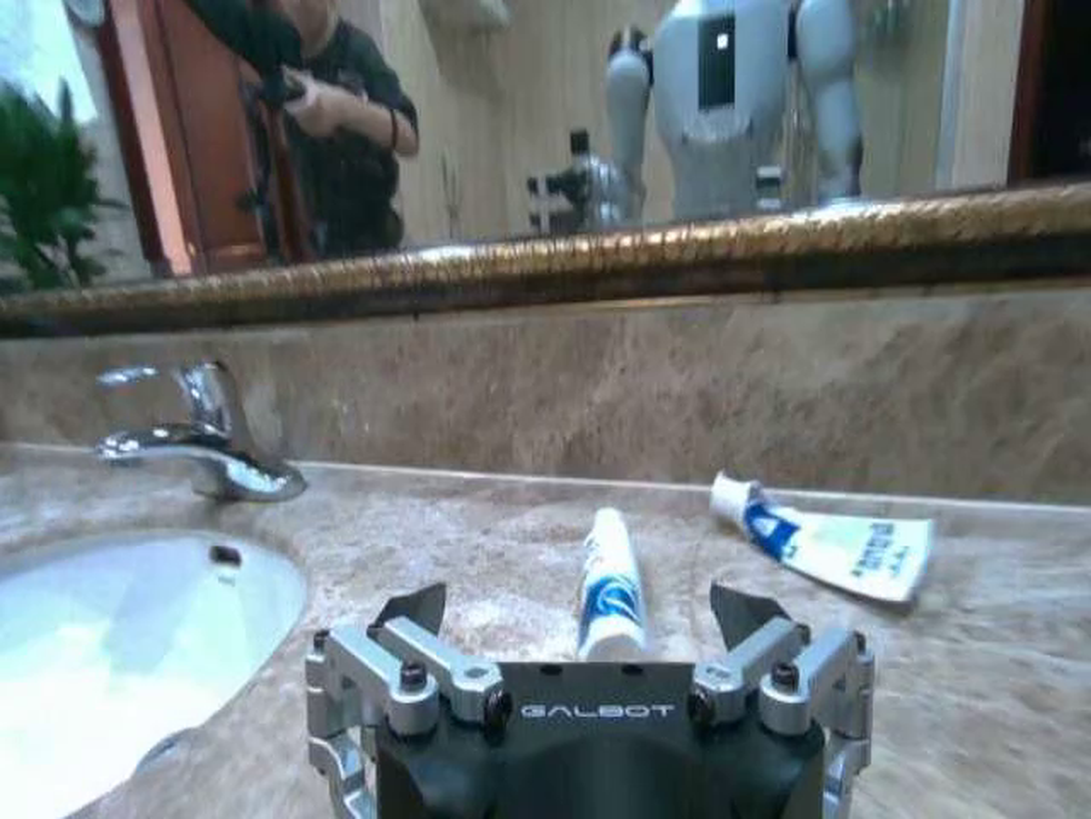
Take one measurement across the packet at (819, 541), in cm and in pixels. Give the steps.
Real size ≈ 13.6 cm
Edge pixels: (724, 521), (925, 565)
Size in pixels = √((925 − 724)² + (565 − 521)²) = 206 px
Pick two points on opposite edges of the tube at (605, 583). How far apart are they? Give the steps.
Real size ≈ 3.6 cm
Edge pixels: (582, 583), (641, 583)
Size in pixels = 641 − 582 = 59 px
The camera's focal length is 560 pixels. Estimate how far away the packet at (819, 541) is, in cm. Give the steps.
Distance = focal length × real size ÷ size in pixels = 560 × 13.6 ÷ 206 = 37.0 cm
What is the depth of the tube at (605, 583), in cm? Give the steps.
Distance = focal length × real size ÷ size in pixels = 560 × 3.6 ÷ 59 = 34.2 cm
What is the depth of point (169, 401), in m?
0.727
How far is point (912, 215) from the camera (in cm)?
39.9
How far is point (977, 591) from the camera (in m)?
0.350
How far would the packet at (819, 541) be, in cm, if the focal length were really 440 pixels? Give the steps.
Distance = focal length × real size ÷ size in pixels = 440 × 13.6 ÷ 206 = 29.0 cm
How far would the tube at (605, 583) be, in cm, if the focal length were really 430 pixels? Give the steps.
Distance = focal length × real size ÷ size in pixels = 430 × 3.6 ÷ 59 = 26.2 cm
